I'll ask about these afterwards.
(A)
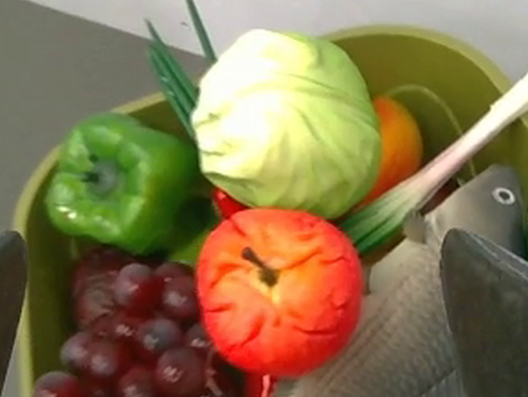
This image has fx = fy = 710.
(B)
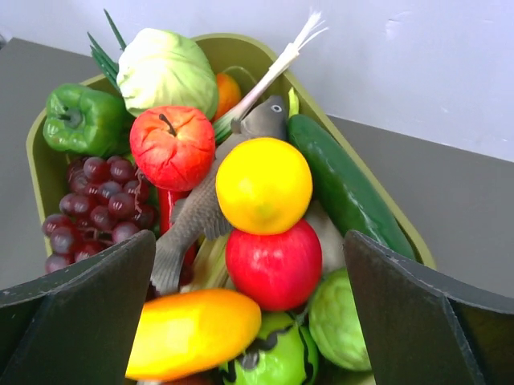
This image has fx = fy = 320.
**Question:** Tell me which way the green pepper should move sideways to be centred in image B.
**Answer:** right

